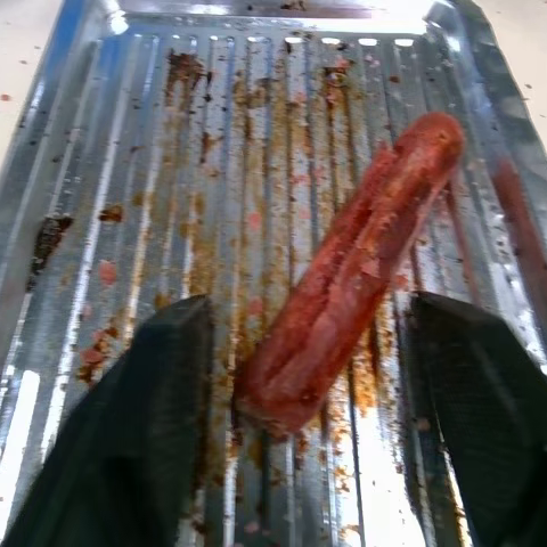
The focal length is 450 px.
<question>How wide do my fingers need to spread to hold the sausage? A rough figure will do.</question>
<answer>about 2 cm</answer>
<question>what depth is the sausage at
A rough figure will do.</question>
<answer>about 10 cm</answer>
